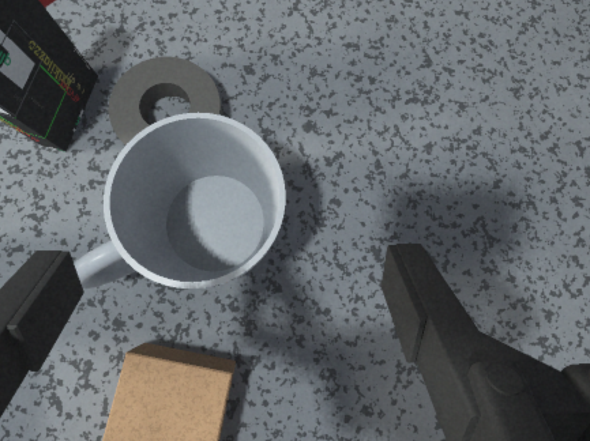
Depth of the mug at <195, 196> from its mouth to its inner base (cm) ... 7.7
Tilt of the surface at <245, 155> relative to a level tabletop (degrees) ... 86
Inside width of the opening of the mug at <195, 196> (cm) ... 7.5
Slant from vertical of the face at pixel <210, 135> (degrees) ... 2
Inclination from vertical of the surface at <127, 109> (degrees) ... 90
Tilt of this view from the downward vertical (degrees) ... 10
